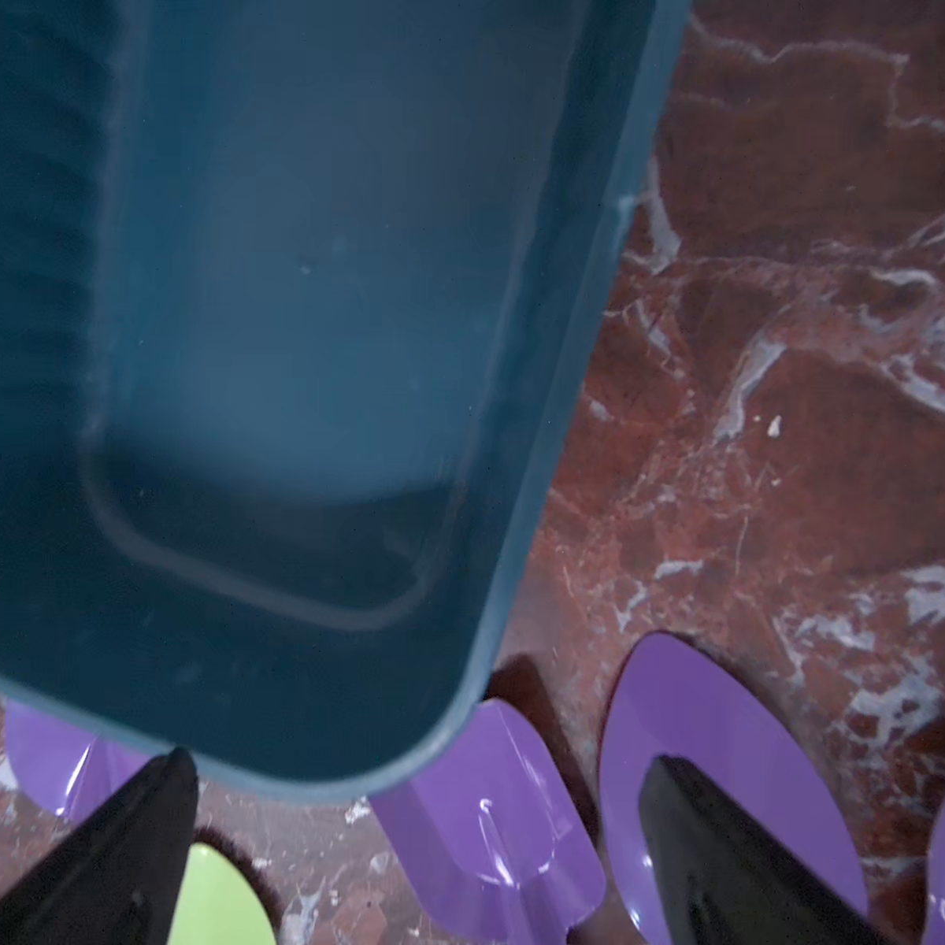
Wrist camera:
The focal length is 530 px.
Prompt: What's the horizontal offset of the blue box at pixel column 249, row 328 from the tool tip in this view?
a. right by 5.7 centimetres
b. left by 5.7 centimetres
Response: b.

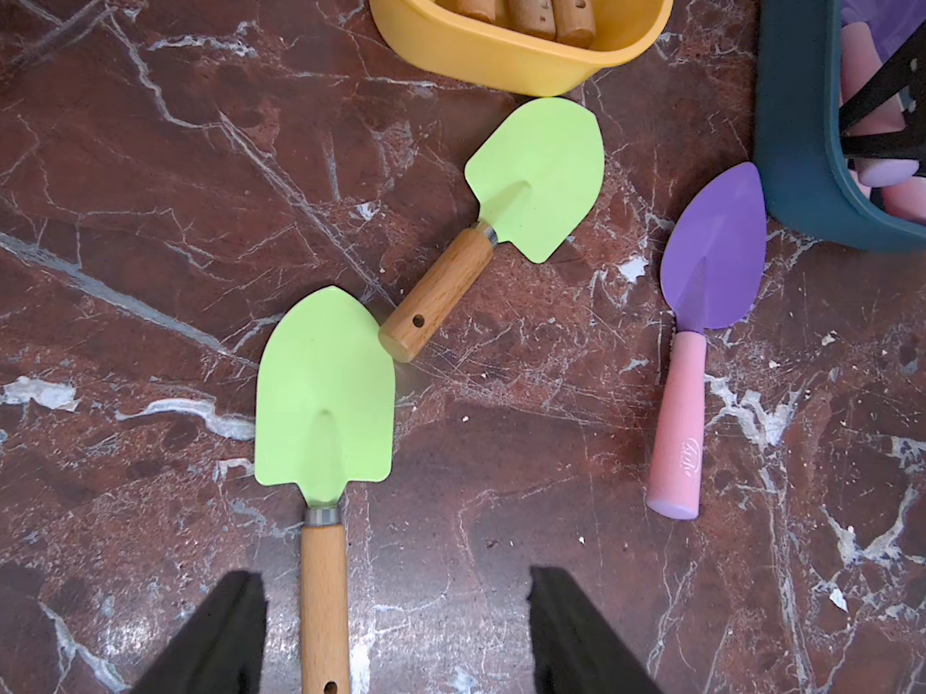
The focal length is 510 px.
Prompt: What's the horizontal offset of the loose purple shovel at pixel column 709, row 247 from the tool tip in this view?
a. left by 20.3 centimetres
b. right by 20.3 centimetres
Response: b.

